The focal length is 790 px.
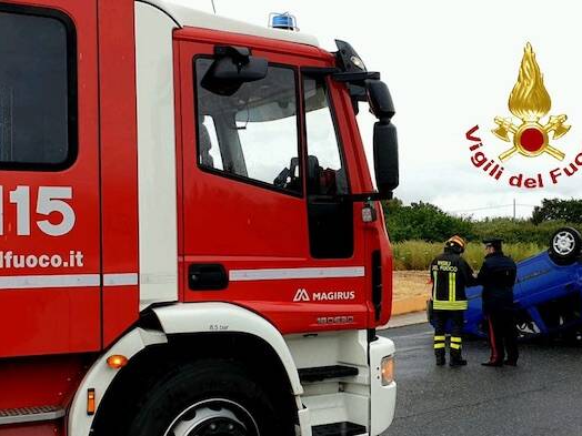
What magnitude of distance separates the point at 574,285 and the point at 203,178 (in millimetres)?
7616

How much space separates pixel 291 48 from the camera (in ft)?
15.1

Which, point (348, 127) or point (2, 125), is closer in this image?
point (2, 125)

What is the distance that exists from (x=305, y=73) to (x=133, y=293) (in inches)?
64.5

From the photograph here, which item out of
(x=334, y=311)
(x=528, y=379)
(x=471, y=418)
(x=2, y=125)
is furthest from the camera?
(x=528, y=379)

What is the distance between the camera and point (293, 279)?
447cm

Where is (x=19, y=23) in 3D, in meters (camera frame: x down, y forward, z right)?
(-0.93, 3.80, -1.30)

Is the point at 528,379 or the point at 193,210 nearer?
the point at 193,210

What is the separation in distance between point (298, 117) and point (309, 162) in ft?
0.89

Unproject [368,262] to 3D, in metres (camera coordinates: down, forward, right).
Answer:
(0.27, 4.77, 0.47)

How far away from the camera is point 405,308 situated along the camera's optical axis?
50.6 feet

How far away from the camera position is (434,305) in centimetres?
978

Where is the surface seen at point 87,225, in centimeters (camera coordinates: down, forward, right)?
(4, 385, -99)

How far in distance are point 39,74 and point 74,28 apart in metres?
0.30

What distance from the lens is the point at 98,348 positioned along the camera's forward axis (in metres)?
3.85

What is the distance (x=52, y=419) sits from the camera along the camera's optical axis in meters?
3.86

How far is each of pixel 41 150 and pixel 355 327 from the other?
2072mm

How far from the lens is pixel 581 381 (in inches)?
338

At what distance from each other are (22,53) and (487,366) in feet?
23.7

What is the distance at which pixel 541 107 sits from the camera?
16371 mm

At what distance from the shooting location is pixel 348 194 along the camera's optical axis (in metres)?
4.69

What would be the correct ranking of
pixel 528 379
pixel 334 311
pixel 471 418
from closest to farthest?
1. pixel 334 311
2. pixel 471 418
3. pixel 528 379

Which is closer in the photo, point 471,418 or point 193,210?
point 193,210
